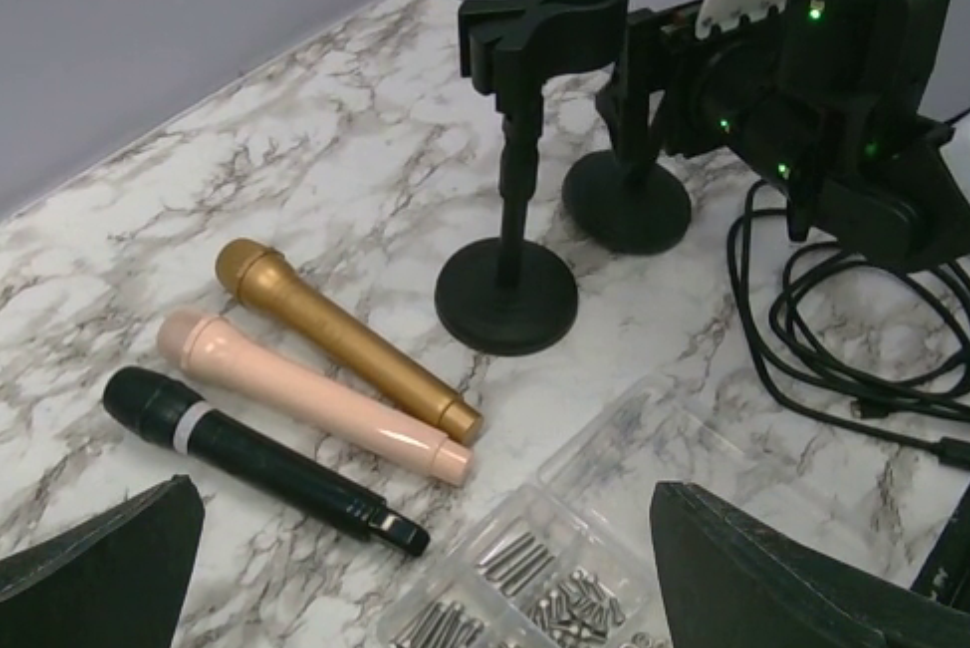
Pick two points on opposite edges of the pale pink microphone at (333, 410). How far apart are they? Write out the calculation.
Actual size ≈ 23.3 cm
Opposite edges: (162, 325), (465, 476)
Size in the image = √((465 − 162)² + (476 − 325)²) = 339 px
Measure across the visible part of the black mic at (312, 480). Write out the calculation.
Actual size ≈ 23.3 cm
Opposite edges: (106, 385), (426, 533)
Size in the image = √((426 − 106)² + (533 − 385)²) = 353 px
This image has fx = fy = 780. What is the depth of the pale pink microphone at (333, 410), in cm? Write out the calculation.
Depth = focal length × actual size ÷ size in the image = 780 × 23.3 ÷ 339 = 53.6 cm
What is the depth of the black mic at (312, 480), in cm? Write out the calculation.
Depth = focal length × actual size ÷ size in the image = 780 × 23.3 ÷ 353 = 51.5 cm
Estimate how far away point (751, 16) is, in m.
0.456
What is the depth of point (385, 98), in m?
0.742
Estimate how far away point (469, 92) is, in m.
0.750
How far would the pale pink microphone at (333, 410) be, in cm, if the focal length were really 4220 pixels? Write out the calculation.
Depth = focal length × actual size ÷ size in the image = 4220 × 23.3 ÷ 339 = 290.0 cm
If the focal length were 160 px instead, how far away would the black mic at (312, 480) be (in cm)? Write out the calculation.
Depth = focal length × actual size ÷ size in the image = 160 × 23.3 ÷ 353 = 10.6 cm
